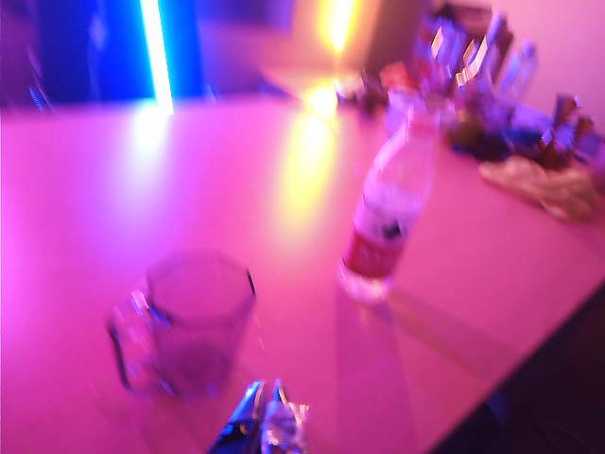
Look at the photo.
Pixel (277, 349) is at a depth of 0.423m.
Pixel (100, 428) appears at a camera distance of 0.324m.
In camera coordinates, pixel (584, 257) has a depth of 0.702m.
